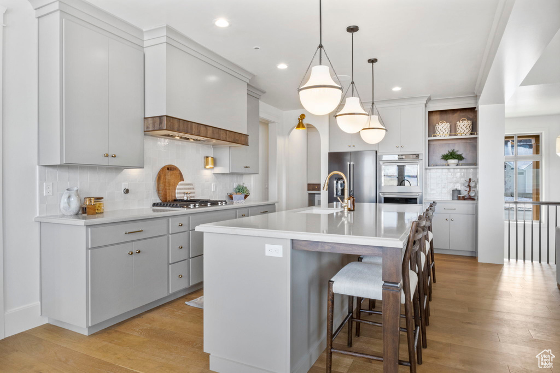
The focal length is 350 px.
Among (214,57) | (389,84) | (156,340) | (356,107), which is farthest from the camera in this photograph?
(389,84)

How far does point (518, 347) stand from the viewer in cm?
243

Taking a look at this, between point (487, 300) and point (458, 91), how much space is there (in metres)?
3.22

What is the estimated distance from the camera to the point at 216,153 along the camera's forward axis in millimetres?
4906

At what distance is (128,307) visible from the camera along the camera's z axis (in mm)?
2869

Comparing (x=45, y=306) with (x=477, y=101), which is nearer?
(x=45, y=306)

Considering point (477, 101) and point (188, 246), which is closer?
point (188, 246)

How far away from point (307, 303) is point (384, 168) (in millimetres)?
4175

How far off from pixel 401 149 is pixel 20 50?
5.06 meters

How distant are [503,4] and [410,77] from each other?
1986 mm

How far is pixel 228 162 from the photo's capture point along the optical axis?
4.82m

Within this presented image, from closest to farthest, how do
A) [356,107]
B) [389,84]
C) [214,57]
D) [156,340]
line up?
[156,340] < [356,107] < [214,57] < [389,84]

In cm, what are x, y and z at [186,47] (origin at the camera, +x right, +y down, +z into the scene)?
(-95, -140, 354)

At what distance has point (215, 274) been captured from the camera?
216 cm

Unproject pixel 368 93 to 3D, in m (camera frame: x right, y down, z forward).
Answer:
(1.39, -1.45, 5.48)

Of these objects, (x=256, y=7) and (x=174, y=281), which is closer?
(x=256, y=7)

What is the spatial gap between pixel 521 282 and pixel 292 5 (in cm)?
393

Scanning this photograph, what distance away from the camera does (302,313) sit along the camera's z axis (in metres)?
2.07

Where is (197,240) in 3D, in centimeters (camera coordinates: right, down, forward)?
(-85, 55, 363)

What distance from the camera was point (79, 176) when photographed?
3.12 m

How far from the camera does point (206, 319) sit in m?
2.19

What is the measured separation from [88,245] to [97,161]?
0.77 meters

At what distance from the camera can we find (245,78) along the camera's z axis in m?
4.53
